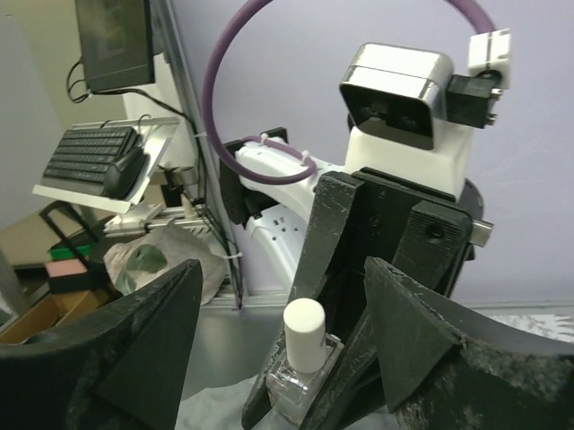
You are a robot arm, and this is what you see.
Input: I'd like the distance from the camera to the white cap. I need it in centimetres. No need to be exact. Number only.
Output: 15
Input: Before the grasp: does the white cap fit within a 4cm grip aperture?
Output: Yes.
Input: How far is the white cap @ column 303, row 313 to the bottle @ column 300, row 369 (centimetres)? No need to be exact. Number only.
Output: 3
